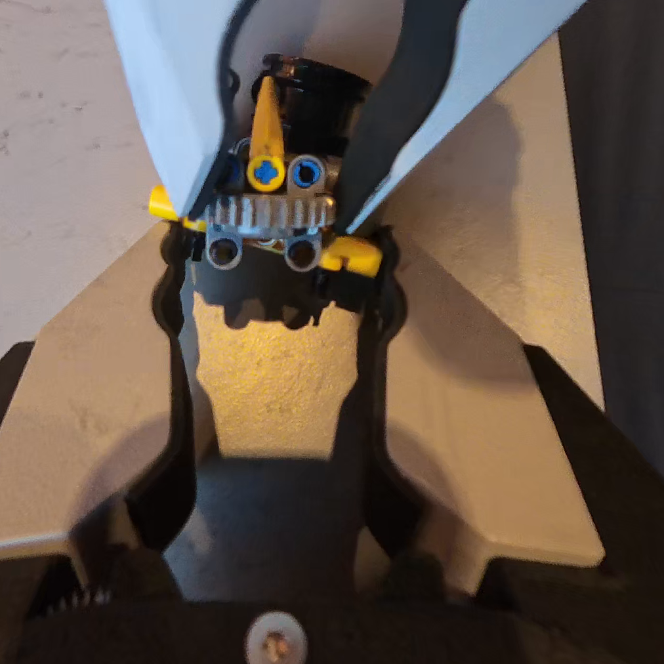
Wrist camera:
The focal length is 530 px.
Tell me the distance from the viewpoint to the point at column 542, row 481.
Somewhere near 0.07 m.
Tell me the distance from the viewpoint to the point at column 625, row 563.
Somewhere near 0.07 m.
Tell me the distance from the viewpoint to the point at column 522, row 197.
Somewhere near 0.16 m.
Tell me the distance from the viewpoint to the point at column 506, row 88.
Somewhere near 0.17 m.
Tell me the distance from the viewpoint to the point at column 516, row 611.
Somewhere near 0.06 m.
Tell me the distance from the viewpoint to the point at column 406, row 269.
Somewhere near 0.11 m.
